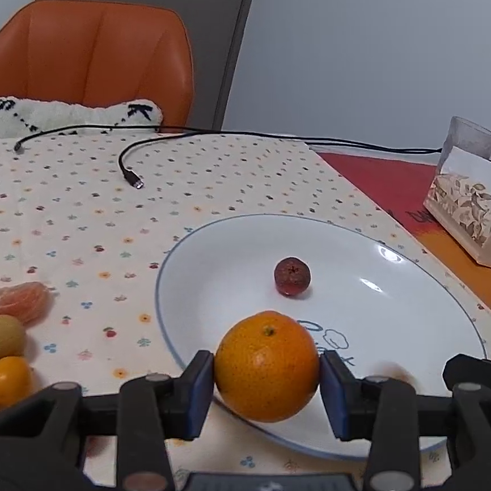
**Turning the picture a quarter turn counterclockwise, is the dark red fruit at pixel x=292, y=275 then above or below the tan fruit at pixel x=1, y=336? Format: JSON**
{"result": "above"}

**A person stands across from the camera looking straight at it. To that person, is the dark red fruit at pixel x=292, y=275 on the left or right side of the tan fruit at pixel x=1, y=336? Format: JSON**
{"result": "left"}

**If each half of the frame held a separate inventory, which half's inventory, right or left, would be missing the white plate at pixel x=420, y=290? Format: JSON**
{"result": "left"}

